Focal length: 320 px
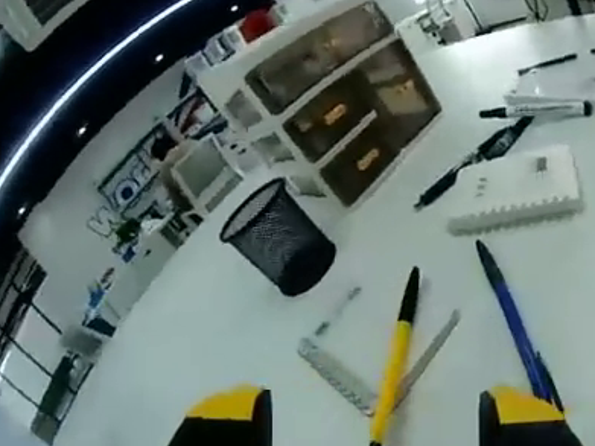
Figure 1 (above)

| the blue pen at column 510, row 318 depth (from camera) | 149mm |
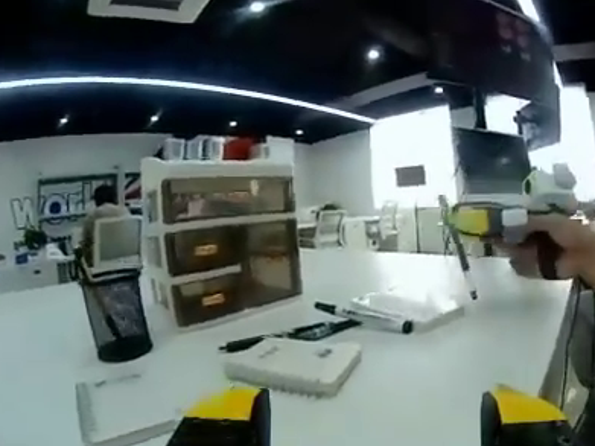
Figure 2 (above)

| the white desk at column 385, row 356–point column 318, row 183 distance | 6025mm |
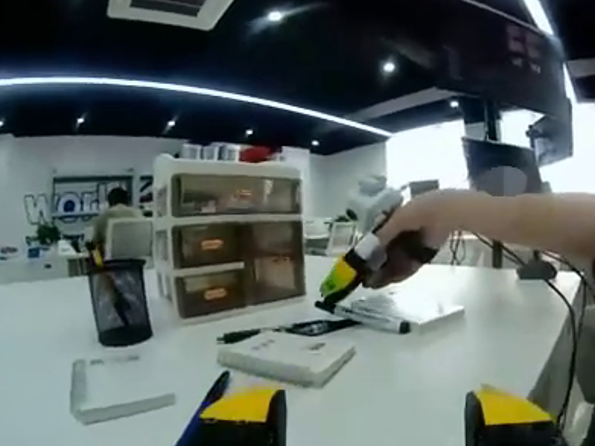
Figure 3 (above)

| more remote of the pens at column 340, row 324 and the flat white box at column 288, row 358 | the pens |
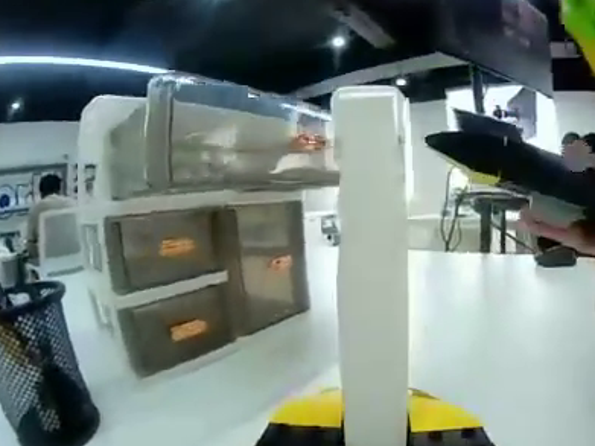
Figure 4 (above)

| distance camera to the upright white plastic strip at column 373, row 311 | 66mm |
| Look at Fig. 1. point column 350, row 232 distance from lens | 359mm |
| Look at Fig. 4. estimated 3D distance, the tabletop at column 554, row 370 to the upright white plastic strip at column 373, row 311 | 223mm |
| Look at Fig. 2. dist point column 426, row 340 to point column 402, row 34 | 3741mm |
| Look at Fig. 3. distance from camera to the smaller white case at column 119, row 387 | 212mm |
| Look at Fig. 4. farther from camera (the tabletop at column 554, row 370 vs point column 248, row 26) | point column 248, row 26 |
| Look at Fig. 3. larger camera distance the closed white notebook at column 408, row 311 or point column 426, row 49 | point column 426, row 49 |
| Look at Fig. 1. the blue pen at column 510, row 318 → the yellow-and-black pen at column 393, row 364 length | 76mm |
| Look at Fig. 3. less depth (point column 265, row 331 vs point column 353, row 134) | point column 265, row 331 |
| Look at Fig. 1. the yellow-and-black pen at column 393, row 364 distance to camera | 174mm |
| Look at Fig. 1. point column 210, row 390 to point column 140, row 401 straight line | 233mm |
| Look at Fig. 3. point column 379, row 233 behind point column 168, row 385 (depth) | 166mm |
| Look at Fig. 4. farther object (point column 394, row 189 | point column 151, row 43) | point column 151, row 43 |
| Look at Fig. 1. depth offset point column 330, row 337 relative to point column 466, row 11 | -3239mm |
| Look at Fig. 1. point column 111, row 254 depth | 4773mm |
